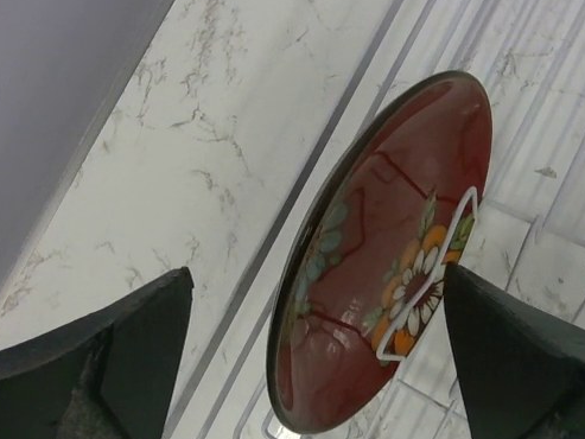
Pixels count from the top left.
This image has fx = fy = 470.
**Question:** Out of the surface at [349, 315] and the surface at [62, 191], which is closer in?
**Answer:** The surface at [349, 315] is closer.

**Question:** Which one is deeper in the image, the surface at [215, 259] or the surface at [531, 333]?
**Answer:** That would be the surface at [215, 259].

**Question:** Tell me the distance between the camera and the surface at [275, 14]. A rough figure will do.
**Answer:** Its depth is about 33 centimeters.

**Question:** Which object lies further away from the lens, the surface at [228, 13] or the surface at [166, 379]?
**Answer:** That would be the surface at [228, 13].

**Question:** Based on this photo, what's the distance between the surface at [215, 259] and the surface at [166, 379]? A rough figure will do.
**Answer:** approx 18 centimeters

